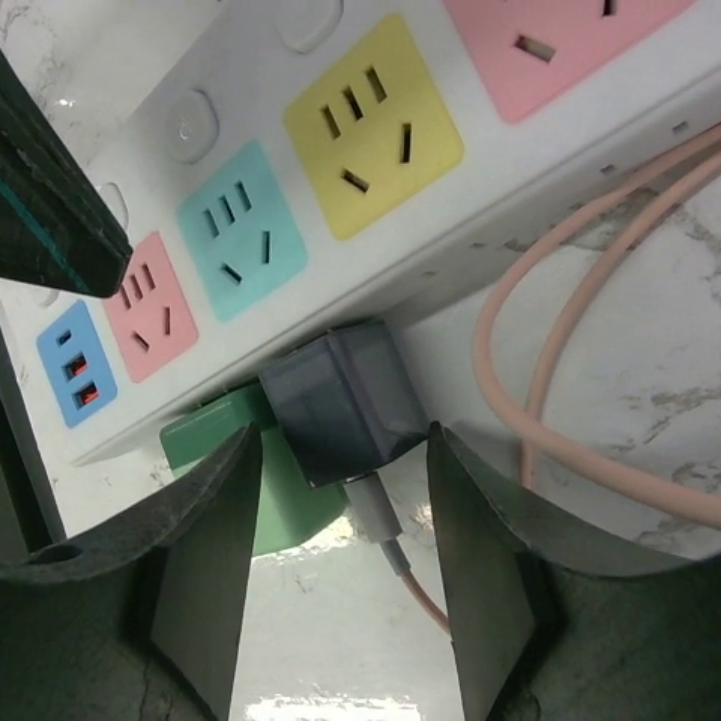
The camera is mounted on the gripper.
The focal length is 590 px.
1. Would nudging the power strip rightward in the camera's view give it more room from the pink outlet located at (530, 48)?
No.
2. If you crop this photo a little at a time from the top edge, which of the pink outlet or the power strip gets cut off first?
The pink outlet.
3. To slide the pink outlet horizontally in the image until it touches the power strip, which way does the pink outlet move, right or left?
Left.
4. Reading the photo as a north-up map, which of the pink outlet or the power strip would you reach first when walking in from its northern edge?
The pink outlet.
